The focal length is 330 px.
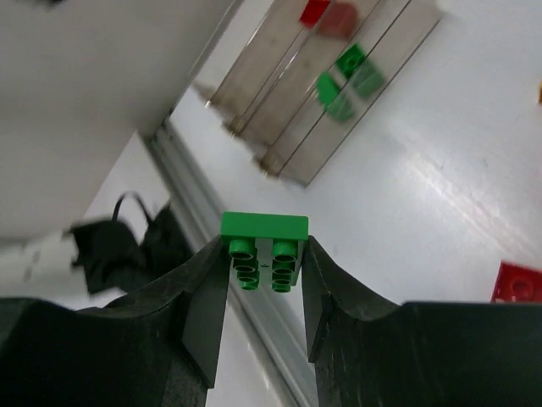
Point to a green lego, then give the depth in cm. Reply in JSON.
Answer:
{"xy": [264, 244], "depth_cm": 12.7}

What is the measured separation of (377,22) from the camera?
36.8 cm

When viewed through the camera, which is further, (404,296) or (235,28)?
(235,28)

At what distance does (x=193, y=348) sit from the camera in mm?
86

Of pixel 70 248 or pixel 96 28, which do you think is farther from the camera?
pixel 96 28

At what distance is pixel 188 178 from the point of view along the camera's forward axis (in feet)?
1.76

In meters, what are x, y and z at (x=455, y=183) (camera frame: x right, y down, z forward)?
(0.157, -0.015, 0.293)

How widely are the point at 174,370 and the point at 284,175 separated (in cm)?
32.2

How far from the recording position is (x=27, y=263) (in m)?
0.34

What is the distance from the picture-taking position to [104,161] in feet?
2.10

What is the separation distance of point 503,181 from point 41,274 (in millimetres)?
444

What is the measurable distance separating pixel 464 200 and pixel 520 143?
6.2 cm

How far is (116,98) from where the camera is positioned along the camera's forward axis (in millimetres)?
570

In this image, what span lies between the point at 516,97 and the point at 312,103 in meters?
0.20

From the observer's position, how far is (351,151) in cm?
36.1

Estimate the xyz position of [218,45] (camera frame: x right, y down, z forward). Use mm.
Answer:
(-98, -252, 536)

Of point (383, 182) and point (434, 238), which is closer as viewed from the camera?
point (434, 238)

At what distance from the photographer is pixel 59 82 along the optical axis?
20.00 inches
